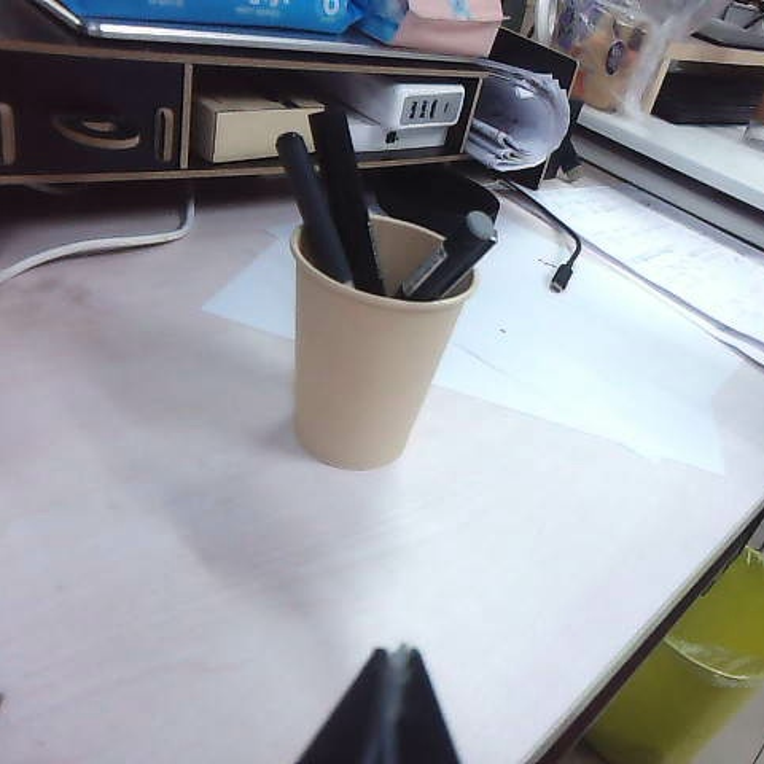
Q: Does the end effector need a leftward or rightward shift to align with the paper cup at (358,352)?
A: Left, I think.
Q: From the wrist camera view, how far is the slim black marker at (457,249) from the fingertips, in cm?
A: 18.2 centimeters in a straight line.
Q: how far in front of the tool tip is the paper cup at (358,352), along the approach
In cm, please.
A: The paper cup at (358,352) is 18.1 centimeters ahead.
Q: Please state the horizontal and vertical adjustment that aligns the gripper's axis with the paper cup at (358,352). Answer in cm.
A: It's 3.5 centimeters left and 4.4 centimeters down.
